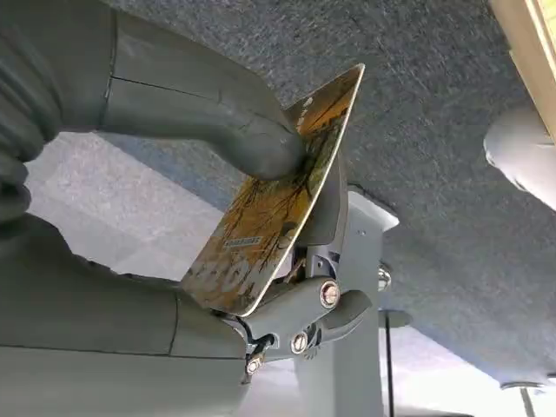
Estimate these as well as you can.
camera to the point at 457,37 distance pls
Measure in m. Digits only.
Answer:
0.822
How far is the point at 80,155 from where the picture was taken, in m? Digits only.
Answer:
1.273
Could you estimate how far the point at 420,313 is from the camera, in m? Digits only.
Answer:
1.950
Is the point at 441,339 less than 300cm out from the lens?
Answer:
Yes
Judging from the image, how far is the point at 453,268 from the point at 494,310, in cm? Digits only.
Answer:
49.2
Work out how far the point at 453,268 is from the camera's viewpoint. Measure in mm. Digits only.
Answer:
1576
